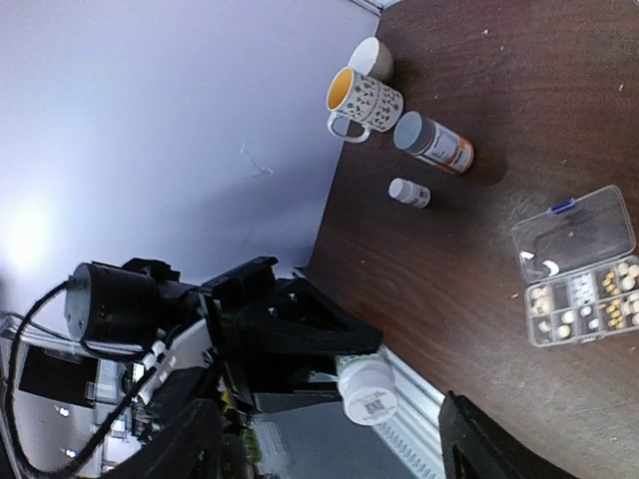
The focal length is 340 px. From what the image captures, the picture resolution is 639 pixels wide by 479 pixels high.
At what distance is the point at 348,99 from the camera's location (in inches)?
21.03

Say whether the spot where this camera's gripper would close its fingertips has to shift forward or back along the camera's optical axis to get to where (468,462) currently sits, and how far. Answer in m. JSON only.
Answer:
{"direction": "back", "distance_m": 0.018}

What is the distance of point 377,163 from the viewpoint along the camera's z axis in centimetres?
62.3

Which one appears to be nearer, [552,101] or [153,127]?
[552,101]

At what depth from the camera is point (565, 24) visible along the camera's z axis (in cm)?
30.4

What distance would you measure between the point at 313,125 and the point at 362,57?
204 millimetres

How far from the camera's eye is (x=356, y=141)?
0.636m

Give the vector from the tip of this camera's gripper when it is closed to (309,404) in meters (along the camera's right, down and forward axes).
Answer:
(-0.011, 0.045, 0.093)

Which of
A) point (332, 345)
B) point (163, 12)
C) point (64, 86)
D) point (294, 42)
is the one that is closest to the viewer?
point (332, 345)

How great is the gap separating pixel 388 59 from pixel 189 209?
1.717 feet

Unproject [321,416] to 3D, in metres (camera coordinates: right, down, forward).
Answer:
(-0.005, 0.349, 0.596)

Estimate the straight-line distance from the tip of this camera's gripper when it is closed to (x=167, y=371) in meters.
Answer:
0.100

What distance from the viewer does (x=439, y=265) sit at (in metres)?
0.446

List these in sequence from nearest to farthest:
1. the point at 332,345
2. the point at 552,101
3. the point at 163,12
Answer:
the point at 332,345 < the point at 552,101 < the point at 163,12

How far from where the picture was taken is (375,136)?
64.7cm

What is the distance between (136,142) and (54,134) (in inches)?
7.58

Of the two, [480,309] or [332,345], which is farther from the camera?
[480,309]

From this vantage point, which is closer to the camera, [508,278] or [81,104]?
[508,278]

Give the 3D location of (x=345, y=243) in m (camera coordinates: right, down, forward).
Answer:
(0.042, 0.014, 0.666)

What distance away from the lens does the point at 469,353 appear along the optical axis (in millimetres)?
369

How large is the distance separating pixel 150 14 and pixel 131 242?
1.666 feet

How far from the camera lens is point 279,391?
18.8 cm

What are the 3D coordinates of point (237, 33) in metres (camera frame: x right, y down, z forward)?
(-0.196, -0.457, 0.650)

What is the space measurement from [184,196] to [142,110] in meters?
0.212

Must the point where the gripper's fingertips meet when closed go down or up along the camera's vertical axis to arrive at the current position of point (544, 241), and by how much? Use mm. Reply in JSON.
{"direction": "up", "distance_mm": 49}

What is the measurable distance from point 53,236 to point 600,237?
0.923 metres

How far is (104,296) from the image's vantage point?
0.602 feet
